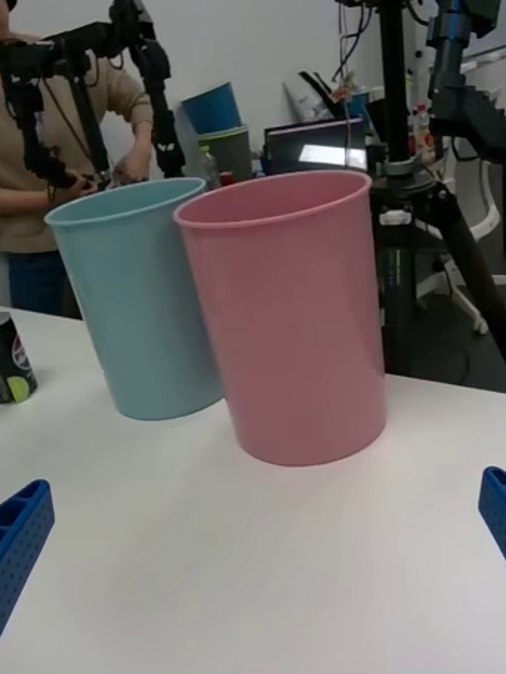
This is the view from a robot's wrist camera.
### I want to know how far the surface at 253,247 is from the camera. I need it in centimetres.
41.9 centimetres.

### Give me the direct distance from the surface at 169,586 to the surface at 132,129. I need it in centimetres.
156.5 centimetres.

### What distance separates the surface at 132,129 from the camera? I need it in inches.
67.9 inches.

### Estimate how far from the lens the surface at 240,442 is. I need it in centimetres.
54.5 centimetres.

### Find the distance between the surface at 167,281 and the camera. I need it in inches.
22.0 inches.

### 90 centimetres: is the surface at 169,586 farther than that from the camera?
No.

